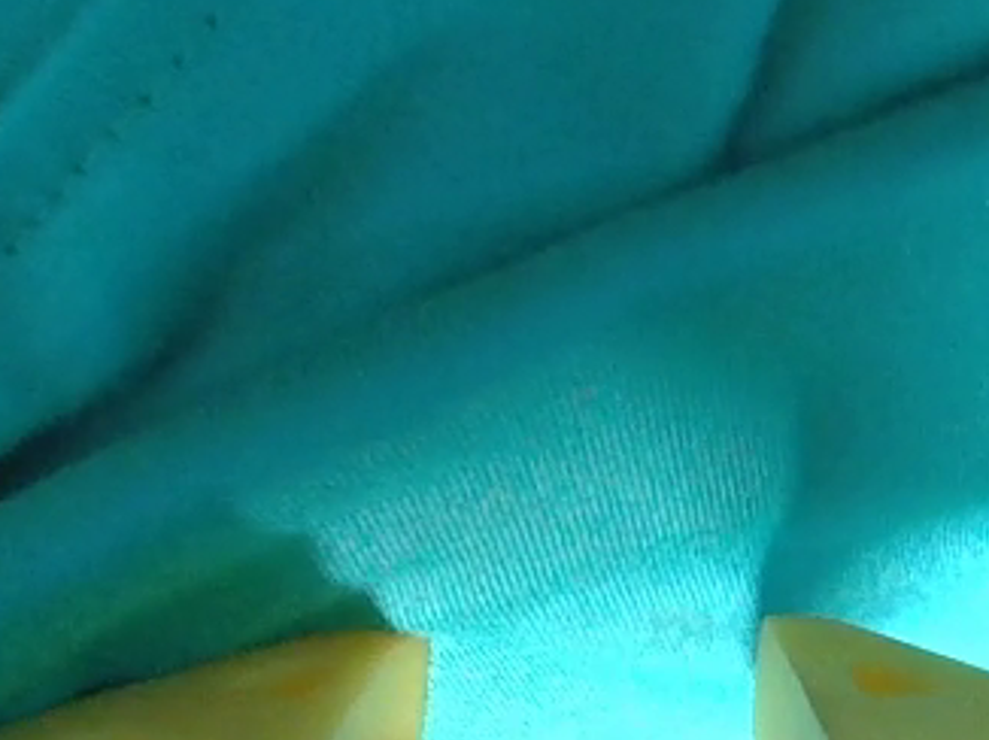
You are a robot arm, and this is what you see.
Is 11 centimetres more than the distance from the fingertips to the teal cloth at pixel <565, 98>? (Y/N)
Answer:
Y
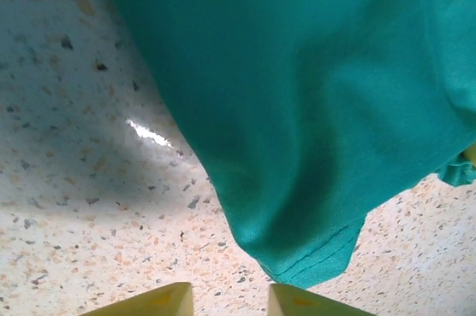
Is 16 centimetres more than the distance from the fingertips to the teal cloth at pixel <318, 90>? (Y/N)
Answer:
Y
